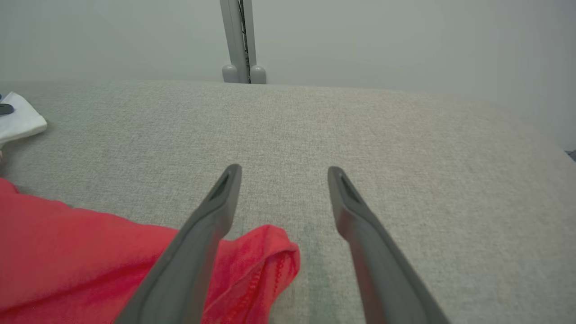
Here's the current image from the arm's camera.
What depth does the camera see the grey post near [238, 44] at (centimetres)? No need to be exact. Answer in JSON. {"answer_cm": 50}
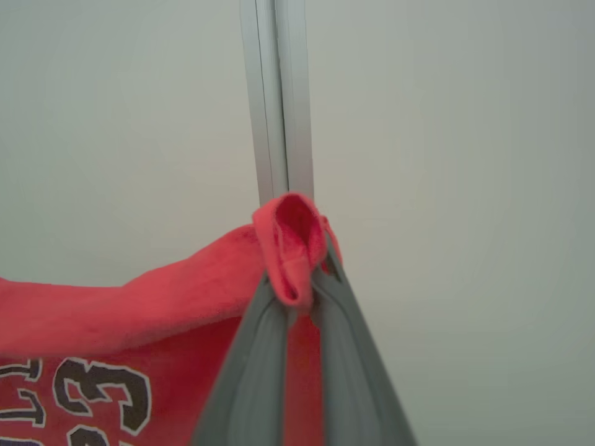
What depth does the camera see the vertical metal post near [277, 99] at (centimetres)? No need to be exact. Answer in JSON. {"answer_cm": 35}
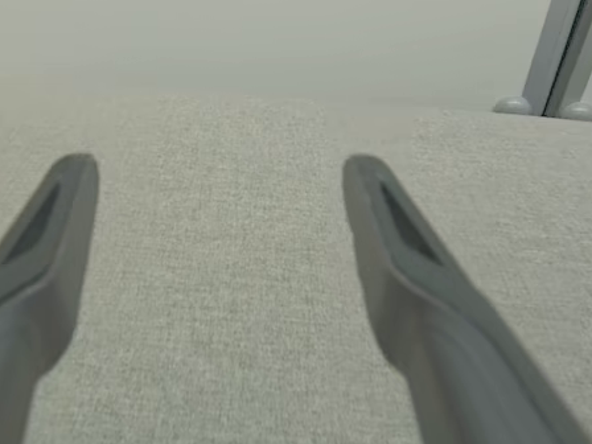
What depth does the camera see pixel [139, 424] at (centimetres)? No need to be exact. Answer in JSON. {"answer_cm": 21}
